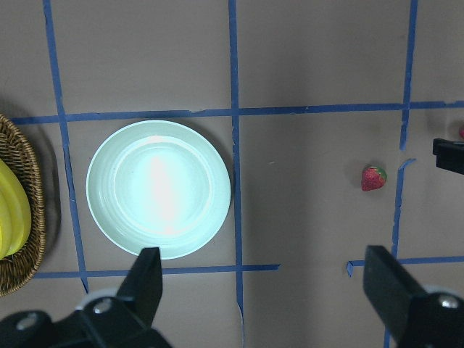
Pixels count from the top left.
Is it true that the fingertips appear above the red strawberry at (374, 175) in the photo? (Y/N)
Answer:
N.
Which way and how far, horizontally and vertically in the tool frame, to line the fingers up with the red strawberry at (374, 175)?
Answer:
168 millimeters to the right, 28 millimeters down.
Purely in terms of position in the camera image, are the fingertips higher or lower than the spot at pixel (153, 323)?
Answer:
Higher.
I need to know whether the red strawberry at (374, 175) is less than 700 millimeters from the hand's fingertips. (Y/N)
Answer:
Y.
